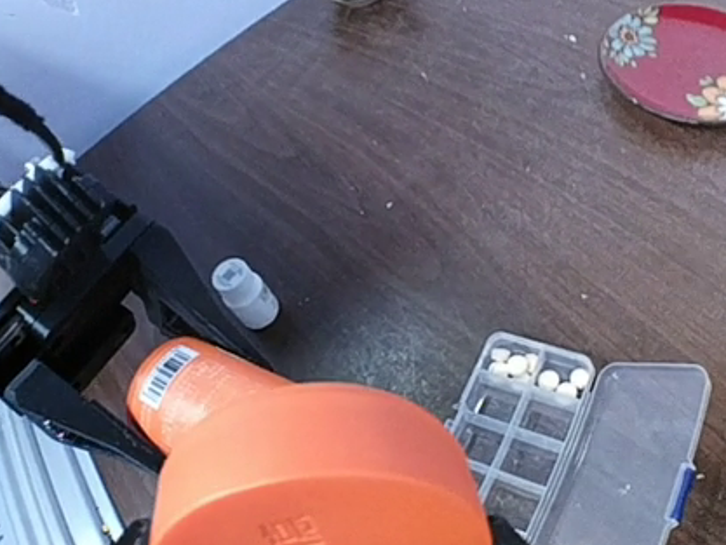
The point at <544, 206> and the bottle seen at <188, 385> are 279 mm apart.
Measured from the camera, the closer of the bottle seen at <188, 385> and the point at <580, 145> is the bottle seen at <188, 385>.
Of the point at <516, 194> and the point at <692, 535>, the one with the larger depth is the point at <516, 194>.
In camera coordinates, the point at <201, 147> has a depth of 553 mm.
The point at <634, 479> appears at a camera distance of 279 mm.
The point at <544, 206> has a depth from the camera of 394 mm.
